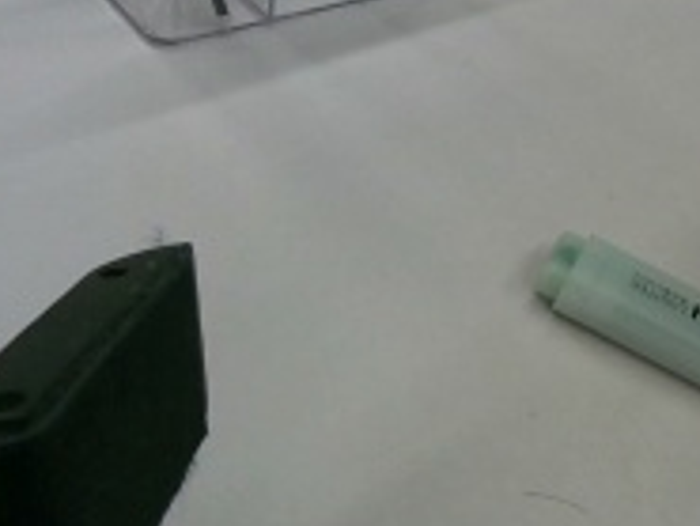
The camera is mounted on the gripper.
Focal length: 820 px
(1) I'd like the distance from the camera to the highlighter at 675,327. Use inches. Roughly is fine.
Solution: Somewhere near 8 in.
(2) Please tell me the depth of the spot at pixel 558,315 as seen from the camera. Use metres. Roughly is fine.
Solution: 0.22 m, roughly.
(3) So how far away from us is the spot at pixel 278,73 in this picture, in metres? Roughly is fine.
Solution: 0.27 m from the camera.
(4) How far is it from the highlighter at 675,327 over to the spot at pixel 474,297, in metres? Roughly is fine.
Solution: Somewhere around 0.05 m.
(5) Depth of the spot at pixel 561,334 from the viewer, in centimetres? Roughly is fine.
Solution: 21 cm.
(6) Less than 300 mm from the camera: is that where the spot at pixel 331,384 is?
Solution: Yes
